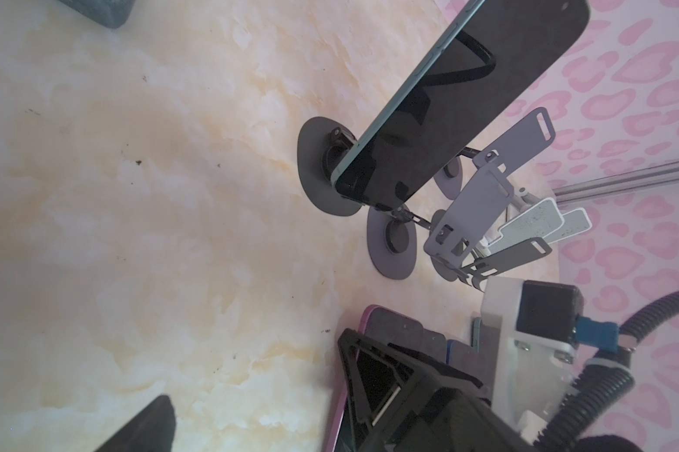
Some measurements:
### Moving forward 20 cm along where it's aimed, does the hand stay short of the phone at (516, 26)? (yes/no)
No.

### Find the gripper displacement, left-right and up-down in the camera view, that aligns it with the phone at (516, 26). Reply in plain English.
10.1 cm to the right and 11.4 cm up in the gripper's frame.

